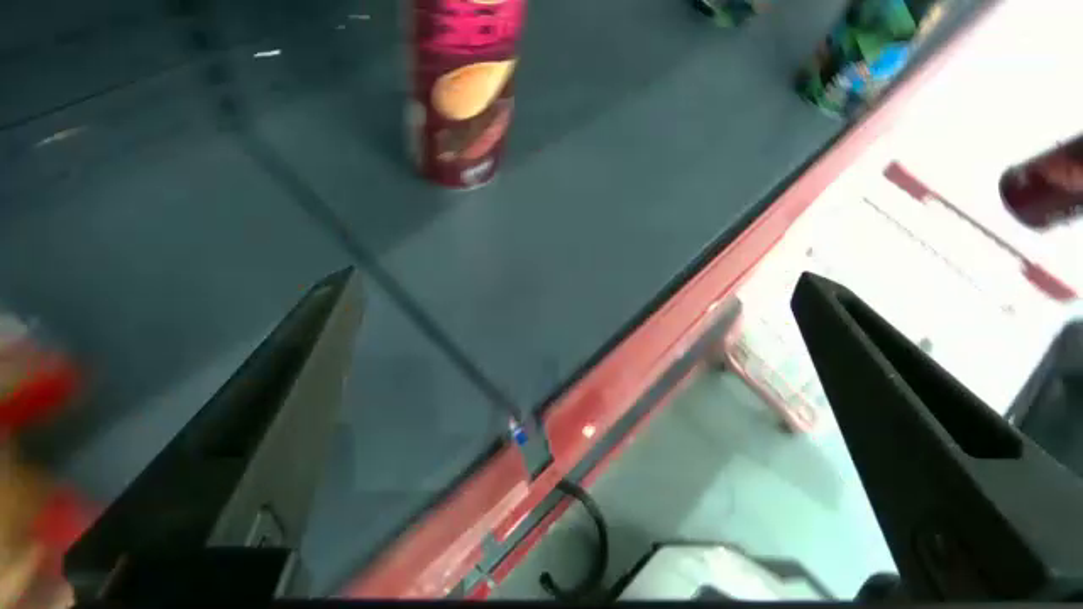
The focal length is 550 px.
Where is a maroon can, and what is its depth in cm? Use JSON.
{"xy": [467, 31], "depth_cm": 27.9}
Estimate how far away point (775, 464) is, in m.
1.310
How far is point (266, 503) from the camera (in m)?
0.080
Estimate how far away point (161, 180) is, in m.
0.367
